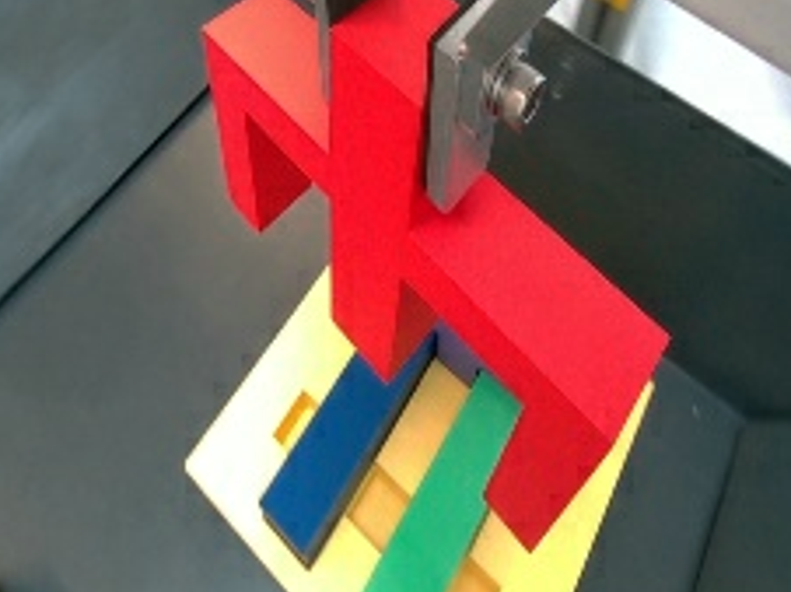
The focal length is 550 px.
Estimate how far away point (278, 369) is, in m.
0.39
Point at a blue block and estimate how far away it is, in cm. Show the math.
Pixel: (334, 453)
Edge pixels: (317, 418), (377, 453)
Apparent size = sqrt((377 - 317)^2 + (453 - 418)^2) = 69 px
Physical size: about 4.2 cm
Distance from the camera = focal length * physical size / apparent size = 550 * 4.2 / 69 = 33.5 cm
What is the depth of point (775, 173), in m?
0.34
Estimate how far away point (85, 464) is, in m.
0.41
